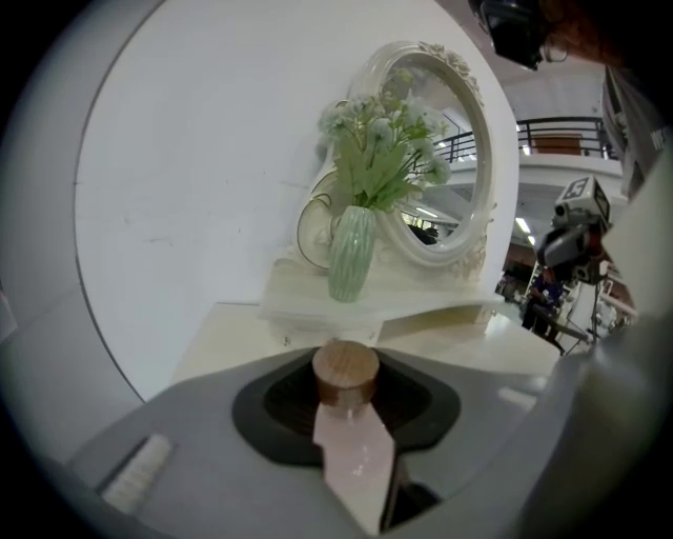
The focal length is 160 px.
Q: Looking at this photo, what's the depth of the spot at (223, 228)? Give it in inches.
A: 10.0 in.
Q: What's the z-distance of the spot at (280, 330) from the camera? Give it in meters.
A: 0.182 m.
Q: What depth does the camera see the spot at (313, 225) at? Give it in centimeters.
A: 26.8 cm.
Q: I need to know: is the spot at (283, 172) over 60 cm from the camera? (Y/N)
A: N.
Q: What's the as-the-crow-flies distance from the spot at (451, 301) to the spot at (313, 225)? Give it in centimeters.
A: 31.9 cm.
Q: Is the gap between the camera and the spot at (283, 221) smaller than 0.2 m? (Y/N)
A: N.
